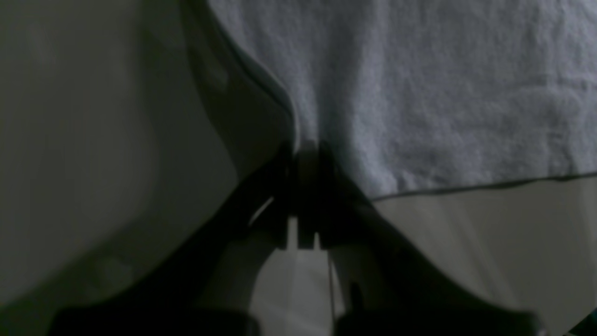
Operator: Estimate the true distance between the point at (172,138) and the point at (47,132). (in m) Round it.
Robot: 0.04
Operator: Give me the depth of the point at (583,311). (in m) Round it.
Robot: 0.17
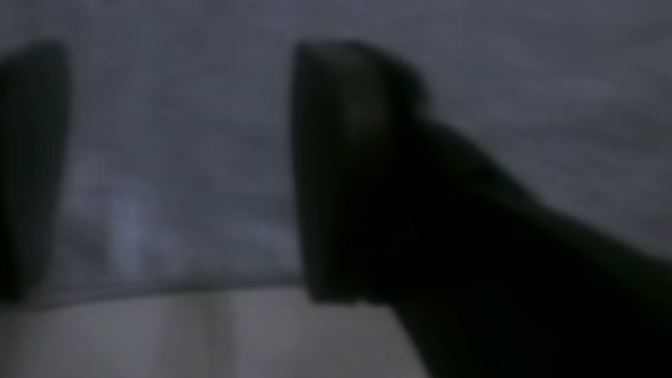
Operator: Estimate the true distance between the point at (193,305) and the point at (406,341). (in m) Round it.
Robot: 0.06
Operator: Give me the depth of the point at (121,67). (in m) Round it.
Robot: 0.17
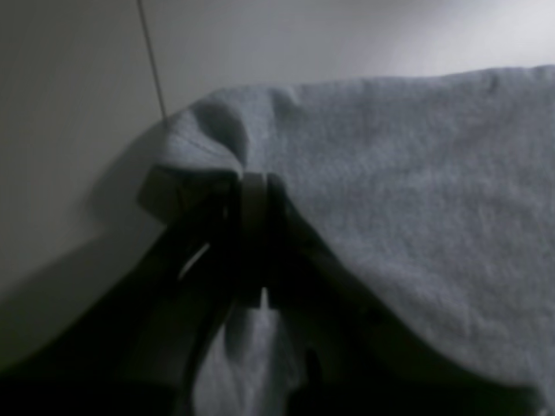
Operator: Estimate the true distance between the point at (239,95) and the point at (167,54). (in m) Round it.
Robot: 0.03
Operator: Give me the depth of the point at (75,104). (in m) Round it.
Robot: 0.10
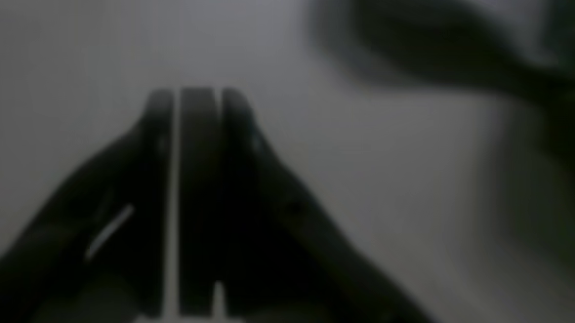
Operator: Estimate the true distance between the point at (401,211) and the point at (460,186). (in m) Round it.
Robot: 0.02
Operator: Give me the depth of the point at (401,211). (in m) Round it.
Robot: 0.18
